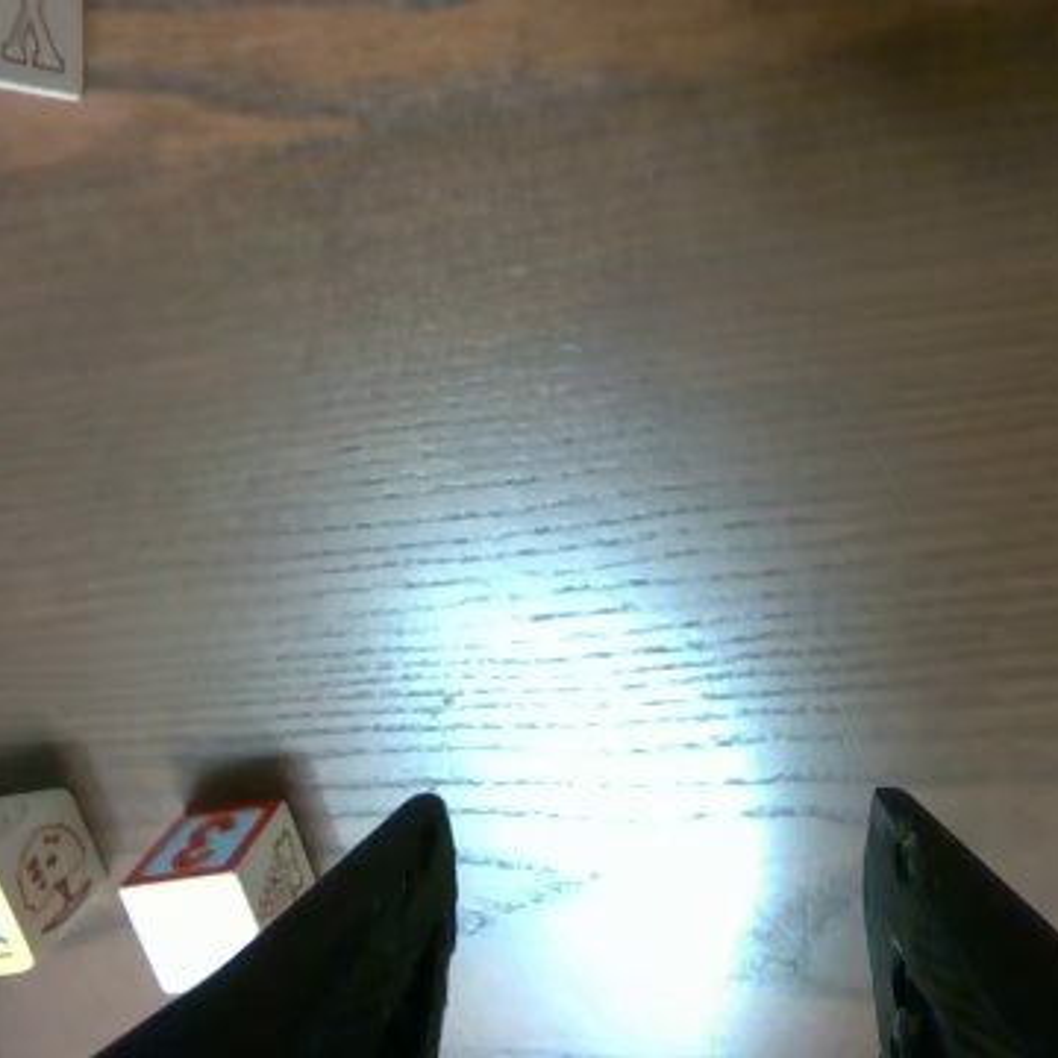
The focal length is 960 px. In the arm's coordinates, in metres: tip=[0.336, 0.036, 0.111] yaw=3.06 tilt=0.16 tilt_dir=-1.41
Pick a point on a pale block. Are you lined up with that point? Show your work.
Pale block: at (1, 880)
Going straight down, the gripper lands at: (668, 533)
Offset right in the picture ≈ -0.152 m
Offset up in the picture ≈ -0.079 m
Picture right, in the arm's axes = (cos(yaw), sin(yaw)) = (cos(3.06), sin(3.06)) = (-0.997, 0.082)
Picture up, in the arm's axes = (-sin(yaw), cos(yaw)) = (-0.082, -0.997)
Move = offset right * picture right + offset up * picture up = -0.152 * (-0.997, 0.082) + (-0.079) * (-0.082, -0.997) = (0.158, 0.066) m
New position = tip + move = (0.336, 0.036) + (0.158, 0.066) = (0.494, 0.102) m
Distance to move = sqrt(0.158^2 + 0.066^2) = 0.171 m
Lined up (within 0.02 m)? 0.171 >= 0.02, so no
